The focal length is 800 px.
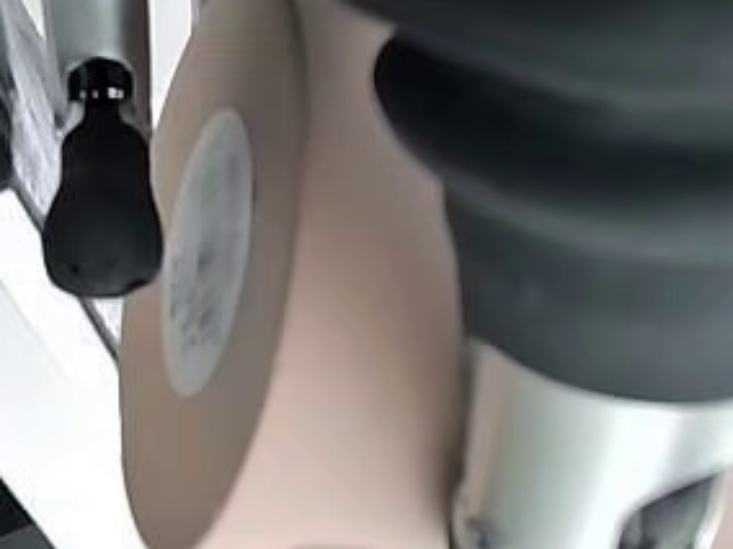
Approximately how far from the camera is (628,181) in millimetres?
69

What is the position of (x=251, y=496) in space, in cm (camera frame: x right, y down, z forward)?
(-1.5, 2.9, 10.4)

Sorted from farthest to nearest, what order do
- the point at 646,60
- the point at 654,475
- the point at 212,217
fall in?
the point at 212,217, the point at 654,475, the point at 646,60

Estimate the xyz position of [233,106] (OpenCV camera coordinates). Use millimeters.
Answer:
(-19, -24, 114)

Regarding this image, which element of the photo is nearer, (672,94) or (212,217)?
(672,94)

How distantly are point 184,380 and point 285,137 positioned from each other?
0.143 feet

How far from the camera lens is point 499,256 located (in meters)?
0.08

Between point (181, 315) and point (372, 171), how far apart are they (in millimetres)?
43

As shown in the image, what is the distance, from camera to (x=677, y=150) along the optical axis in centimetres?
6.8

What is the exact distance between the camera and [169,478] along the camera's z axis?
0.12 m

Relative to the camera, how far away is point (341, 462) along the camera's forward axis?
10.5 centimetres

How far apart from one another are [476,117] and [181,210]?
0.222 feet

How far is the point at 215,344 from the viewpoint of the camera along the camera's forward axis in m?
0.11

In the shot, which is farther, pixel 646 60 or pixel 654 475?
pixel 654 475

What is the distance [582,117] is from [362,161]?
33 millimetres

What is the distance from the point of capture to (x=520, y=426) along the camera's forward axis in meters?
0.10

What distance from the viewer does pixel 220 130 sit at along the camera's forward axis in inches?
4.64

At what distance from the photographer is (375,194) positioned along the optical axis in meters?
0.10

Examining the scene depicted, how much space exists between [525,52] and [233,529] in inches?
2.84

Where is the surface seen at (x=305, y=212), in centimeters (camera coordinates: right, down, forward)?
(-0.7, -0.7, 9.6)

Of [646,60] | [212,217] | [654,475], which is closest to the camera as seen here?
[646,60]

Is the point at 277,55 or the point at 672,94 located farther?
the point at 277,55

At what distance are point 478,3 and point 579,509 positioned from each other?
0.06 meters
